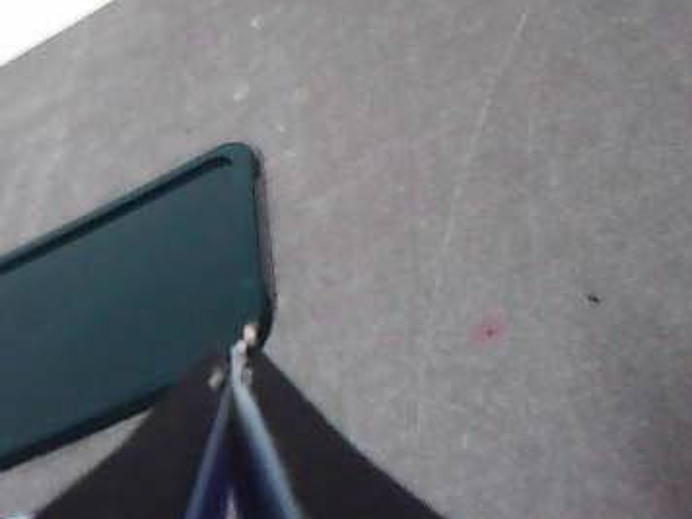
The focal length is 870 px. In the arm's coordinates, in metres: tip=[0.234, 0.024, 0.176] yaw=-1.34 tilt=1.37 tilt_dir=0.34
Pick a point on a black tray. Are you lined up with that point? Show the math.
Black tray: at (63, 337)
Going straight down, the gripper lands: below the image
Error right in the image ~ -0.185 m
Error up in the image ~ 0.250 m
Image right, in the arm's axes = (cos(yaw), sin(yaw)) = (cos(-1.34), sin(-1.34)) = (0.229, -0.973)
Image up, in the arm's axes = (-sin(yaw), cos(yaw)) = (0.973, 0.229)
Move = error right * image right + error up * image up = -0.185 * (0.229, -0.973) + 0.250 * (0.973, 0.229) = (0.201, 0.237) m
Target = tip + move = (0.234, 0.024) + (0.201, 0.237) = (0.435, 0.261) m
Distance to move = sqrt(0.201**2 + 0.237**2) = 0.311 m
Lined up (within 0.02 m)? 0.311 >= 0.02, so no
